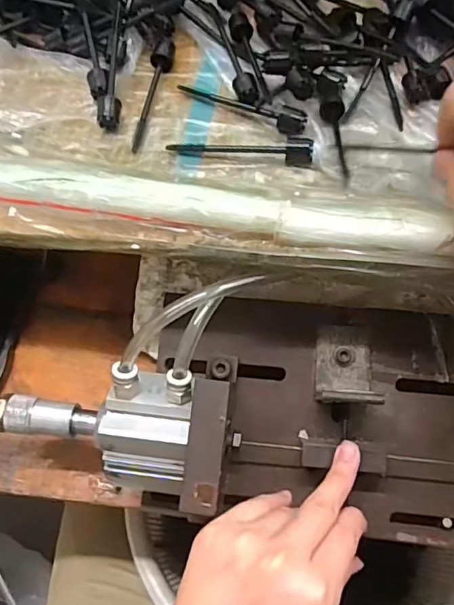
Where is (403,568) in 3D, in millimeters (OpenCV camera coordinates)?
(199, 300, 592)

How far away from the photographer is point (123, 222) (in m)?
0.293

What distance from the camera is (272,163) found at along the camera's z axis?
31.5 cm

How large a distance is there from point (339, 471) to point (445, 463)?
0.285 ft

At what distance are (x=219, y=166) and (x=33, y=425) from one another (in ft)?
0.636

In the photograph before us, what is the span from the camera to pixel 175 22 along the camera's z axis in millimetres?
369

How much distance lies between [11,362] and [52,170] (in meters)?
0.176

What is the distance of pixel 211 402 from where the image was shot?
0.930ft

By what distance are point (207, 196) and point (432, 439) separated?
0.214 metres

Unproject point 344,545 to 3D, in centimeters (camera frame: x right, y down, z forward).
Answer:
(5.9, 12.1, 26.1)

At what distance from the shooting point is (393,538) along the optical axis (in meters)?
0.332

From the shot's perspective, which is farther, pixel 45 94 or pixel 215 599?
pixel 45 94

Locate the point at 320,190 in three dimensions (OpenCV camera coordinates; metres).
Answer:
(0.053, -0.064, 0.300)

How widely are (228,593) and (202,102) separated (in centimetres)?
28.1

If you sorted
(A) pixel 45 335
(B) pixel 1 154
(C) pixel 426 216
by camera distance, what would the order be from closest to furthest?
(C) pixel 426 216, (B) pixel 1 154, (A) pixel 45 335

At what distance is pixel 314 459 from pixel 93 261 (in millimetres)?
241

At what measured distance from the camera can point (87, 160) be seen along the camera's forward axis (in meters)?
0.318

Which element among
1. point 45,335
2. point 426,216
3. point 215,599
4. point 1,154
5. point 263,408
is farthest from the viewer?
point 45,335

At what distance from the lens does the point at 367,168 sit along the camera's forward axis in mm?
308

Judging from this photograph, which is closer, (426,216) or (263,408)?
(426,216)

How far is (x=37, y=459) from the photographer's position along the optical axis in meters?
0.381

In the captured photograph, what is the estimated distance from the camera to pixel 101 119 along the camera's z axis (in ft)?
1.068
